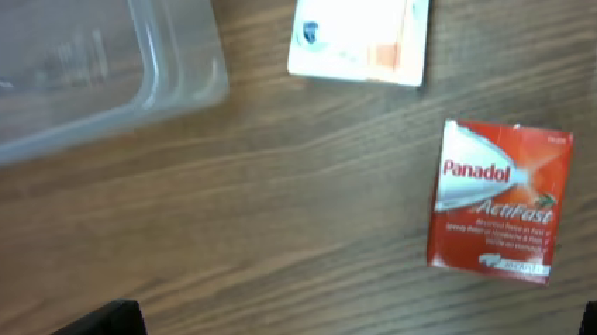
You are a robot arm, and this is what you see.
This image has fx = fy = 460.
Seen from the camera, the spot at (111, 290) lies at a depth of 373 mm.
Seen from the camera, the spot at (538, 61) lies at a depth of 257 mm.
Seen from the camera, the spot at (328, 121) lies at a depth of 303 mm.
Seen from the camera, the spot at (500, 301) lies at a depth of 280 mm.
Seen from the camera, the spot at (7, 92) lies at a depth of 382 mm.
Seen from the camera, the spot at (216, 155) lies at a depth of 332 mm.
